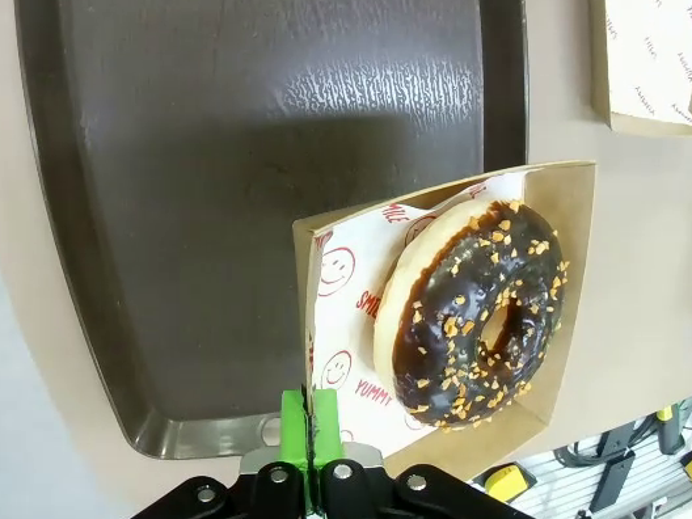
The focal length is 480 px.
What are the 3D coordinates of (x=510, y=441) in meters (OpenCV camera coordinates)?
(0.082, 0.089, 0.214)

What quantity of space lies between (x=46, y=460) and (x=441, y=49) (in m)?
0.452

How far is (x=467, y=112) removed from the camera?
27.9cm

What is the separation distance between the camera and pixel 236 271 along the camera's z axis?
296 millimetres

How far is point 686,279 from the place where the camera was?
37.5 cm

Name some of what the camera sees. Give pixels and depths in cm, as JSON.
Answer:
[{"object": "donut", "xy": [473, 317], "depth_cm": 15.8}, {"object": "tray", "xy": [262, 146], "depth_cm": 26.9}, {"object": "box", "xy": [346, 278], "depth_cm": 14.9}]

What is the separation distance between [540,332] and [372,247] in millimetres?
79

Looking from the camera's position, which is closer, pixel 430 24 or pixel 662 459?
pixel 430 24

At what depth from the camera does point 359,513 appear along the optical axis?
0.082 metres

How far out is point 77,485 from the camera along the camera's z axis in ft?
1.161

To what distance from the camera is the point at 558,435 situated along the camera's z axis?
420mm

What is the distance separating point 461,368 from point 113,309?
0.235 meters

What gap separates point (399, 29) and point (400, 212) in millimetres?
159

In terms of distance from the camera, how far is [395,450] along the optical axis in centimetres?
20.2

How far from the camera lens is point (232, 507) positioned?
0.088 meters

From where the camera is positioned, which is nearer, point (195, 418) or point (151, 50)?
point (151, 50)

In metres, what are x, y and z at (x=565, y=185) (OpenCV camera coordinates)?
(0.089, -0.030, 0.177)

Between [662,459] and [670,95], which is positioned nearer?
[670,95]
